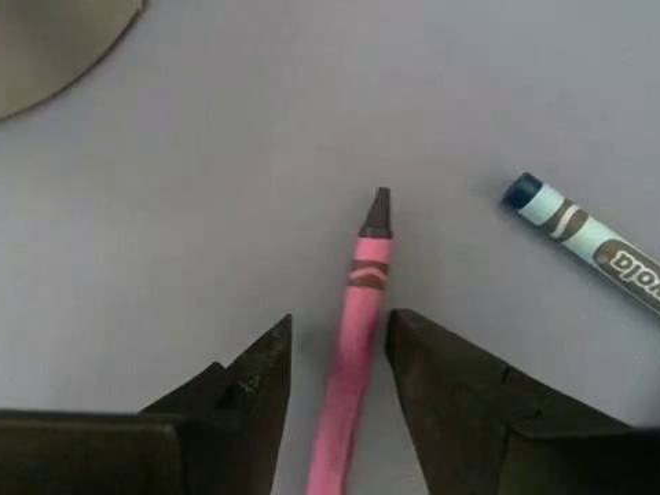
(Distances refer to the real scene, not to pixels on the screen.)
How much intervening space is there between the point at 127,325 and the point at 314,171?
55 millimetres

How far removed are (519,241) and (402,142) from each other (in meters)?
0.032

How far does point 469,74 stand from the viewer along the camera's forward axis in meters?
0.099

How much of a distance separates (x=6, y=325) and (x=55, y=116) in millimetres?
51

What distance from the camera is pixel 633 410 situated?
3.67 inches

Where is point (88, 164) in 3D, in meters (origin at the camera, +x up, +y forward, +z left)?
(0.020, 0.101, 0.057)

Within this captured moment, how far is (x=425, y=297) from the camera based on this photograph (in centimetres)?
9.6

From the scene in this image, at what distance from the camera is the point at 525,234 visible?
0.096 metres

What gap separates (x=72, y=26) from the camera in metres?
0.103

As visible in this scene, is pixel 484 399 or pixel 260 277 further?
pixel 260 277

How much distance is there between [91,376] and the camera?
0.319 feet

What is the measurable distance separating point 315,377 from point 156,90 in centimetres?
7.5

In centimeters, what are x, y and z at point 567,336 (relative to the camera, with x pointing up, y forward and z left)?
(-1.8, 9.5, -4.8)

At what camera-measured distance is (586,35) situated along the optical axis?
3.88 inches

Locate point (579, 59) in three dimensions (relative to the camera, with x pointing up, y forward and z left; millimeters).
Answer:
(40, 98, -53)

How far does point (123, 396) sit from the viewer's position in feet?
0.317

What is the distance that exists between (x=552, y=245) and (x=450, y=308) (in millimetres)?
25

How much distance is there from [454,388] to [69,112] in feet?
0.337

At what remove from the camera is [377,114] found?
0.099 m

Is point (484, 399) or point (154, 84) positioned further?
point (154, 84)

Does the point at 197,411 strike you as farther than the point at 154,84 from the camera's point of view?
No
